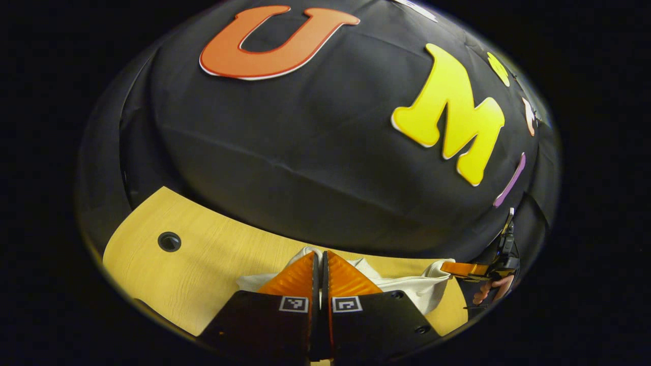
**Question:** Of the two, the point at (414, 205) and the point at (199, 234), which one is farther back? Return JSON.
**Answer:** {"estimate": "point at (414, 205)"}

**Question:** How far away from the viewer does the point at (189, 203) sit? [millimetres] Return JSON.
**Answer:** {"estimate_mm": 285}

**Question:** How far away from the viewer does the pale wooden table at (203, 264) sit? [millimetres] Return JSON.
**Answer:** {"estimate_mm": 194}

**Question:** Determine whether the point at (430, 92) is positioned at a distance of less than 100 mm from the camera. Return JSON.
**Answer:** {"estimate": false}

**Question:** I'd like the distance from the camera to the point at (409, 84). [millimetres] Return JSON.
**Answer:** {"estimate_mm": 210}

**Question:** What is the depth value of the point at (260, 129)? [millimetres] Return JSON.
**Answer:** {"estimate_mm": 241}

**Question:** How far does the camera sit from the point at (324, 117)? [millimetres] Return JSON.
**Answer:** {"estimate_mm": 239}

